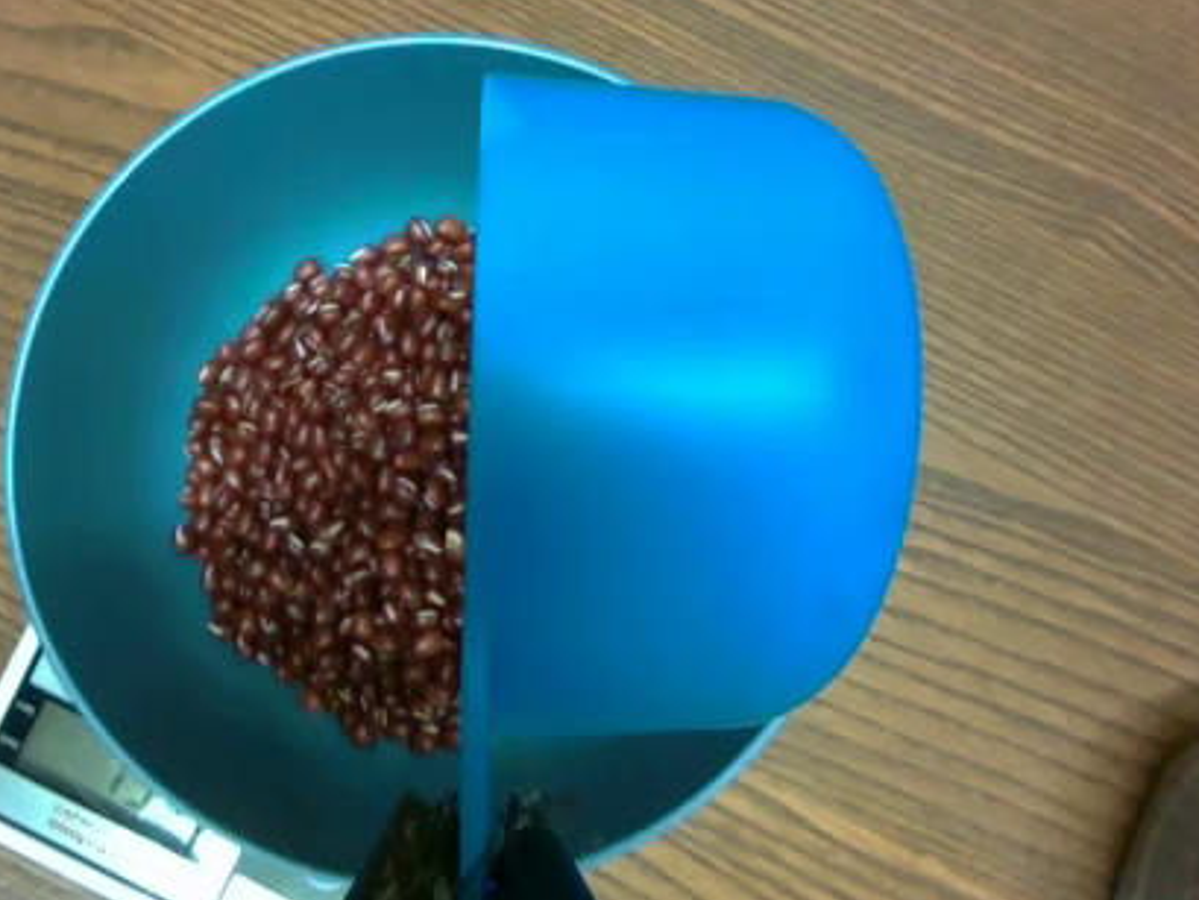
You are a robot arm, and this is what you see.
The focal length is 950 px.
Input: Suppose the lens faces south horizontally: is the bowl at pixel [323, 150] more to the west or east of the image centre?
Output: east
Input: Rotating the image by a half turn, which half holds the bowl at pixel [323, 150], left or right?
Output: right
